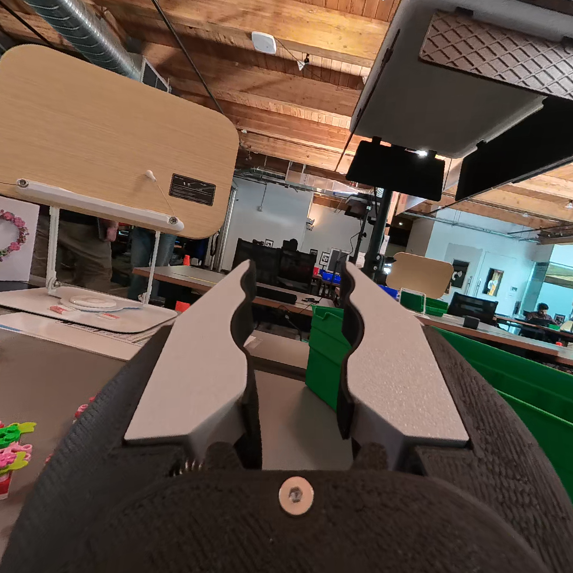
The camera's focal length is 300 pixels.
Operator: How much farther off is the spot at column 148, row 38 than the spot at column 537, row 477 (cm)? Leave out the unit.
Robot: 428.6
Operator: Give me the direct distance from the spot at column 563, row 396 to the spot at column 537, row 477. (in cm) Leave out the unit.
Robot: 35.8
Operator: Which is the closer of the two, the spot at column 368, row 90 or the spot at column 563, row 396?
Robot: spot at column 563, row 396
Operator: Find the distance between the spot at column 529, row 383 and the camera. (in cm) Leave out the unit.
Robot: 32.4
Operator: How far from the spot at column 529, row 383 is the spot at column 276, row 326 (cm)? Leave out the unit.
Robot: 261.1
